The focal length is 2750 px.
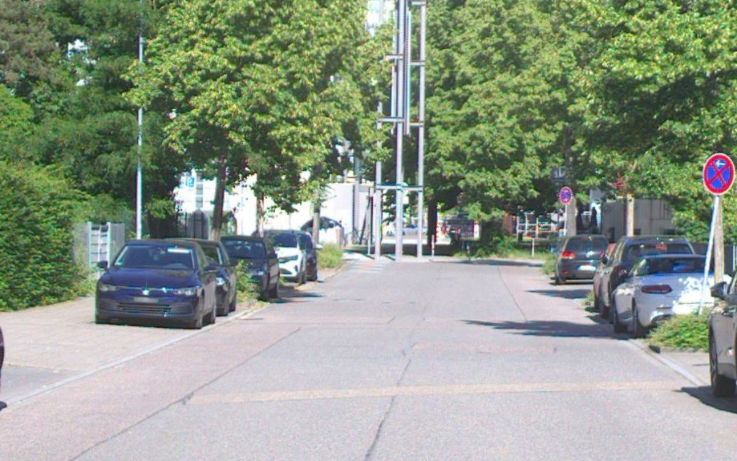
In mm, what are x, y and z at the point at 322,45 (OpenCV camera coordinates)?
(-922, -3700, 55391)

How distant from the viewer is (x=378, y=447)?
70.4 feet

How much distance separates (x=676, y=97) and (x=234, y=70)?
56.7ft

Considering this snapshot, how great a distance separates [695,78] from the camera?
39670 mm

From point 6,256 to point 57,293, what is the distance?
2286mm

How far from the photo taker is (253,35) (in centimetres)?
5694

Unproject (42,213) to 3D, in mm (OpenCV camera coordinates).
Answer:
(-5881, -302, 49937)

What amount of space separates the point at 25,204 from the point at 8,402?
25.3 m

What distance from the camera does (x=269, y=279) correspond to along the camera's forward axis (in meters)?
58.2

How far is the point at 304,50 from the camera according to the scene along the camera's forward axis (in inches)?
2204

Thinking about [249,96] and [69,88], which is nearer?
[249,96]

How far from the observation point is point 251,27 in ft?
186

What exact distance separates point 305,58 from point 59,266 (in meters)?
7.08

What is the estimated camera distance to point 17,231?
1963 inches

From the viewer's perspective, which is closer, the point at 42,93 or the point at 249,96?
the point at 249,96

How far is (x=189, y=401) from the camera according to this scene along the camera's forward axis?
88.7ft

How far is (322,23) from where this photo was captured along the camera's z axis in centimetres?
5554

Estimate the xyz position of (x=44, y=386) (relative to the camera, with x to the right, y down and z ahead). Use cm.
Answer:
(-343, 163, 2920)

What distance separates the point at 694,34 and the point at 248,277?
14997 millimetres

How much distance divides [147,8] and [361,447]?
47.5 m
